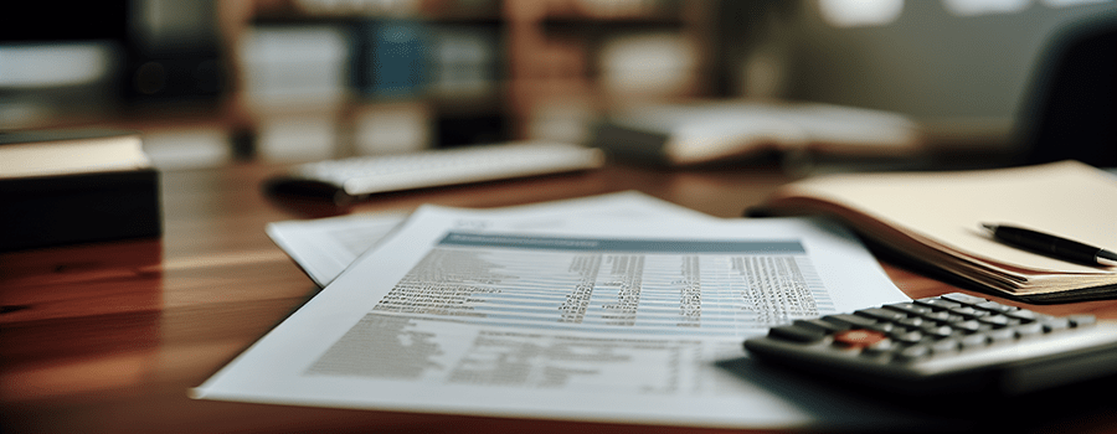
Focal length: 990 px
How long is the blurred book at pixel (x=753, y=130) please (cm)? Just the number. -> 30.1
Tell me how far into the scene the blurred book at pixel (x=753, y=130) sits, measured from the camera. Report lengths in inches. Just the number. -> 35.4
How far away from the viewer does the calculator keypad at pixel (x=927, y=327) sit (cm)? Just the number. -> 35.8
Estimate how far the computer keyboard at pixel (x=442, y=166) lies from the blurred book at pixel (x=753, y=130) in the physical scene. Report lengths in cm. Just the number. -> 30.6
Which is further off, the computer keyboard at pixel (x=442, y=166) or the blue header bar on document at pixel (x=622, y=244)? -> computer keyboard
